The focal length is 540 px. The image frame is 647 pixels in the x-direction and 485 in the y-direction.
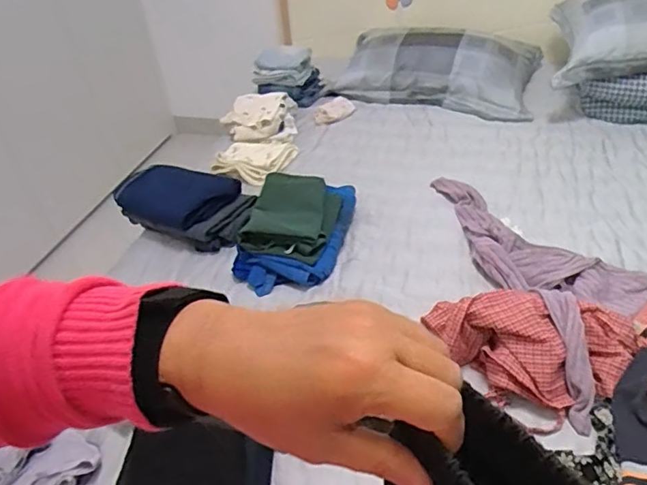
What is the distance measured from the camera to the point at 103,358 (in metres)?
0.262

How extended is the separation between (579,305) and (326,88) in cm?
131.1

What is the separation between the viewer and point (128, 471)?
0.816 metres

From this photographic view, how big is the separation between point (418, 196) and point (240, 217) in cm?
49.6

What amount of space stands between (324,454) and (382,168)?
56.95 inches

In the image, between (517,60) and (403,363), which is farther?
(517,60)

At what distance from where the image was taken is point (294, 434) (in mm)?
239

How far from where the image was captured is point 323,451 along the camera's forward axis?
24.2 cm

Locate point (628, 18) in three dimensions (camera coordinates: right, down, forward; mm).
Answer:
(920, -677, 1596)

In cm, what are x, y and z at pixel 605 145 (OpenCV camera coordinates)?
(85.1, -29.3, 159.6)

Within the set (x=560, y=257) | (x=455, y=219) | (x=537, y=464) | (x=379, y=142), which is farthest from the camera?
(x=379, y=142)

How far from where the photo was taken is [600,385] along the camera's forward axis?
3.044 feet

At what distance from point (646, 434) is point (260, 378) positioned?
846mm

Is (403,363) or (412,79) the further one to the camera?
(412,79)

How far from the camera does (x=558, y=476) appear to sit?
0.217 meters

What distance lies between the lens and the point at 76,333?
0.269 m

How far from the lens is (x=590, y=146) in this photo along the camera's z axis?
63.29 inches

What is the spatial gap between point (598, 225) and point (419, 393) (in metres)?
1.274

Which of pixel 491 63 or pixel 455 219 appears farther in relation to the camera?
pixel 491 63

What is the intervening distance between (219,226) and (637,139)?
1.275 m

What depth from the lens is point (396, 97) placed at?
193.6 centimetres

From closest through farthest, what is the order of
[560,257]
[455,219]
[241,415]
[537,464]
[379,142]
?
[537,464] < [241,415] < [560,257] < [455,219] < [379,142]

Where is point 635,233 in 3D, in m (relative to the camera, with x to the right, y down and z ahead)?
(0.759, -0.021, 1.287)
